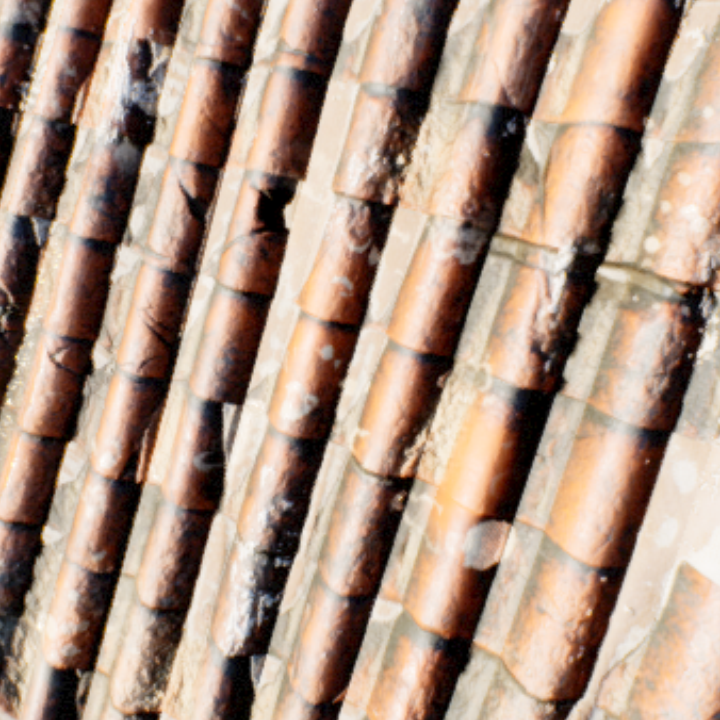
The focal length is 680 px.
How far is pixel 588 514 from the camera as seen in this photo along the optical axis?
1094mm

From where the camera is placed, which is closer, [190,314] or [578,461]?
[578,461]

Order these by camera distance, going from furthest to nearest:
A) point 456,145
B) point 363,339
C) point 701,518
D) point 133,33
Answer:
1. point 133,33
2. point 363,339
3. point 456,145
4. point 701,518

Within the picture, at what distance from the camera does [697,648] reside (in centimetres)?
106

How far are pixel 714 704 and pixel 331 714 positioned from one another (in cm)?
60

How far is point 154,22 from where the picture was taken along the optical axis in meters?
1.34

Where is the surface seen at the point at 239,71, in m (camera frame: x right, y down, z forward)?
(-0.25, -0.58, 1.32)

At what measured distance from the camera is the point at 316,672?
1209mm

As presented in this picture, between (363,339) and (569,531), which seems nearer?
(569,531)

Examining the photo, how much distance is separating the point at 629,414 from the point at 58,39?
1.35 metres

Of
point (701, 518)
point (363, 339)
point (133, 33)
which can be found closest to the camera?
point (701, 518)

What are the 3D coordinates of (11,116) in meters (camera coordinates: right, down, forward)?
(-0.82, -0.57, 1.49)

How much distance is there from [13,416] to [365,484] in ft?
2.81

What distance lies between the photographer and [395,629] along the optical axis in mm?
1221

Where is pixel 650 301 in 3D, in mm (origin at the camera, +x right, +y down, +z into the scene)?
(421, -89, 1084)

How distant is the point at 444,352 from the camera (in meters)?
1.19

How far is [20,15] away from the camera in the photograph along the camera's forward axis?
4.75ft

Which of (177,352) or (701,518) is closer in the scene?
(701,518)

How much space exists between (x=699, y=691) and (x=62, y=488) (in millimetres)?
1207

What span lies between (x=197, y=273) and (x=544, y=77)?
2.37ft

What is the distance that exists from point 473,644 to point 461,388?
43 centimetres

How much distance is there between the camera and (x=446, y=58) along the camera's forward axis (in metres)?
1.22

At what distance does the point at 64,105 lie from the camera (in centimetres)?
141
